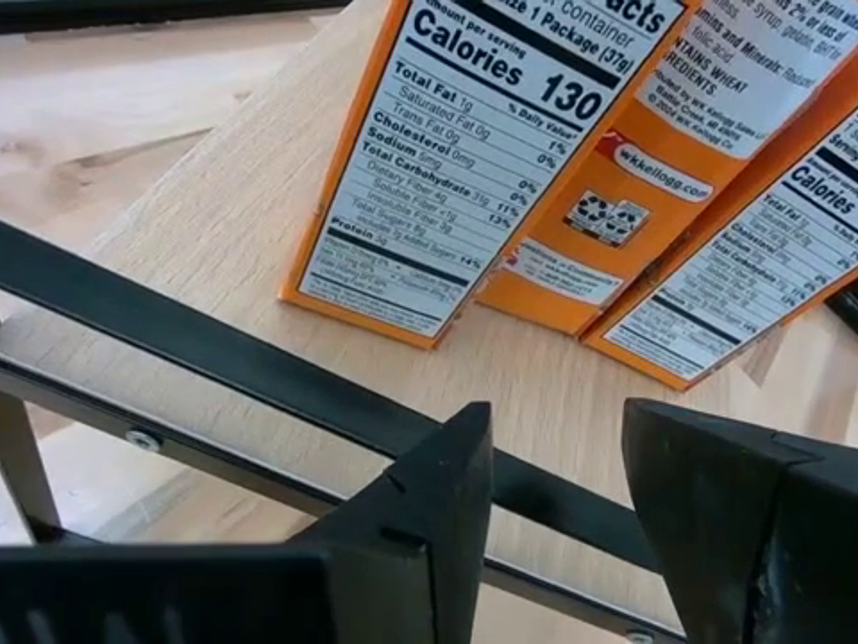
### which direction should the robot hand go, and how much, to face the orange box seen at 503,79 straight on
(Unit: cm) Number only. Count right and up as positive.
[-1.0, +6.1]

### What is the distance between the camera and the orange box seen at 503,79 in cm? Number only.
9.6

